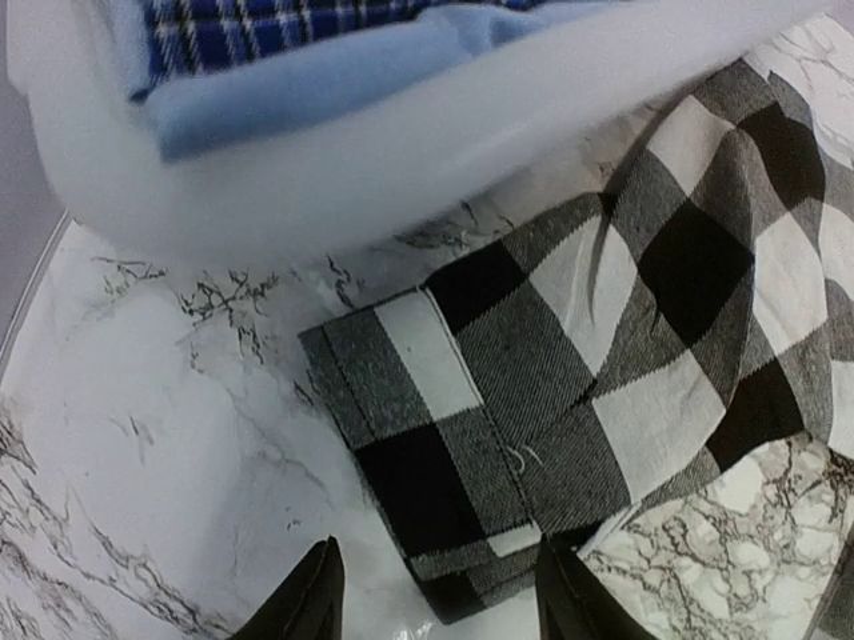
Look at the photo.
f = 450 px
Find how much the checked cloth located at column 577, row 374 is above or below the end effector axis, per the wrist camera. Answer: Up: 2.0 centimetres
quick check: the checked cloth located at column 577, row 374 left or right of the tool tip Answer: Right
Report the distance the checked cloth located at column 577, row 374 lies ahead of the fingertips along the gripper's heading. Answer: 5.2 centimetres
